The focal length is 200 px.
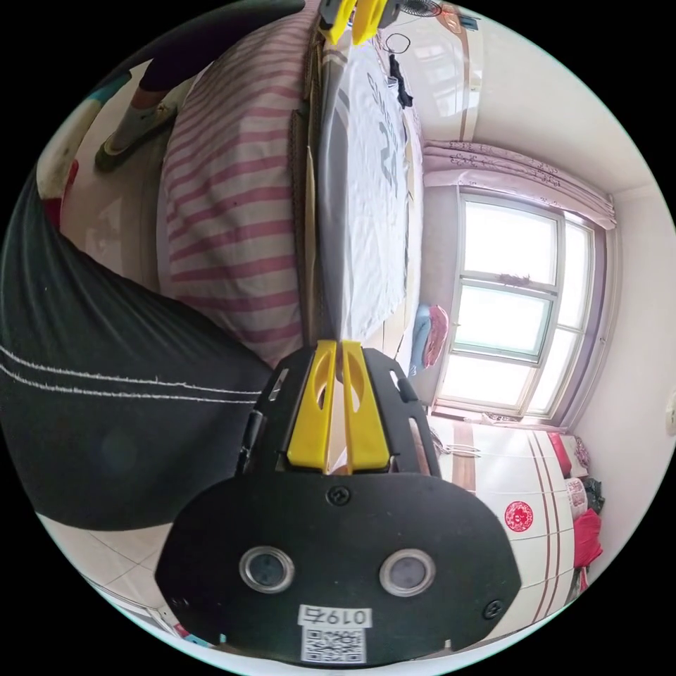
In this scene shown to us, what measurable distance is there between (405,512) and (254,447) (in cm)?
5.3

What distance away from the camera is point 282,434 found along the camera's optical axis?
6.5 centimetres

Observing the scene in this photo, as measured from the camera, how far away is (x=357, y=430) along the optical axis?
0.222 feet

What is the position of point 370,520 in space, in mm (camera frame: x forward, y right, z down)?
(38, 9, 46)

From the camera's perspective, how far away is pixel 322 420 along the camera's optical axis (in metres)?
0.072

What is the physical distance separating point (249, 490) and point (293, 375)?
0.053m

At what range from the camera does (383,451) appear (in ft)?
0.199

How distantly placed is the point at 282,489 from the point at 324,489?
0.039ft

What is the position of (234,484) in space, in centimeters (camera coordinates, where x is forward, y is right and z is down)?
(4.5, -3.0, 4.2)

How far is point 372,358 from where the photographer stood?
10.1cm

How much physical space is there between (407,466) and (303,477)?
34 mm

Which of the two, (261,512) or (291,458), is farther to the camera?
(291,458)

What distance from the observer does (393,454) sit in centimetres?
6.0

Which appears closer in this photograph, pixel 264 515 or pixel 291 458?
pixel 264 515

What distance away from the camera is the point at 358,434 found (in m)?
0.066

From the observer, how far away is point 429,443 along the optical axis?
6.3cm

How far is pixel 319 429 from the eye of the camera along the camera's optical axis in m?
0.069

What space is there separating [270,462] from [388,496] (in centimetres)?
3.8

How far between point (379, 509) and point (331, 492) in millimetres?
14

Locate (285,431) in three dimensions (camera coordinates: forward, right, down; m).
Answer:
(0.066, -0.018, 0.032)
